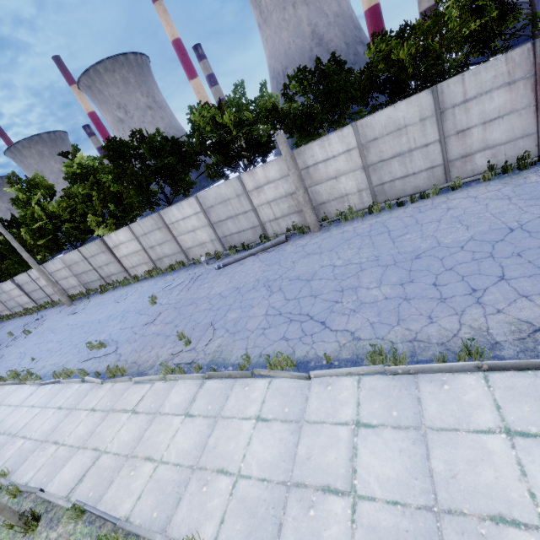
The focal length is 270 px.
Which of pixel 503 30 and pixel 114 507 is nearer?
pixel 114 507

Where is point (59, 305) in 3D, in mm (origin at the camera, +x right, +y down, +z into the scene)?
(-19005, 3161, 24375)

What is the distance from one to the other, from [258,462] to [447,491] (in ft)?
9.25

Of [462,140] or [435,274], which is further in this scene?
[462,140]

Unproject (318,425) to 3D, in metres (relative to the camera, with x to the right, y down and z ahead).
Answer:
(0.87, 2.78, 4.82)

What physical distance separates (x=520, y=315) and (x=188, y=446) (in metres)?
6.95

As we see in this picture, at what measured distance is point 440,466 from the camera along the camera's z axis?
11.9 ft

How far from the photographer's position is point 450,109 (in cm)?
1010

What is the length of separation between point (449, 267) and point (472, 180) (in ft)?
19.8

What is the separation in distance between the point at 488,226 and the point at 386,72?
8.76 metres

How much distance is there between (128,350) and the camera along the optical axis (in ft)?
34.9

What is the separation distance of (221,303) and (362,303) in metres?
5.68

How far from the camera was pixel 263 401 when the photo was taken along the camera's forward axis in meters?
5.79

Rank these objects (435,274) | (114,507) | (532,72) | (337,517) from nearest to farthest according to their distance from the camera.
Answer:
(337,517)
(114,507)
(435,274)
(532,72)

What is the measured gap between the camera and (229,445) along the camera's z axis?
522cm

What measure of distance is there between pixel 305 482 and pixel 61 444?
23.9ft

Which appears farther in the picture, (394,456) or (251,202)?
(251,202)

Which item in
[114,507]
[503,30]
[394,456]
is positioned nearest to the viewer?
[394,456]

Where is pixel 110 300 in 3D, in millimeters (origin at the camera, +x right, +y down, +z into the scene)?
(-10796, 2091, 18328)

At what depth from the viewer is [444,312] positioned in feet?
18.9

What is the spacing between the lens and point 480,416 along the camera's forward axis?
3.92 m

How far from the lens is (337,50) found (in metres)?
60.8

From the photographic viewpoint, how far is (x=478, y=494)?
128 inches
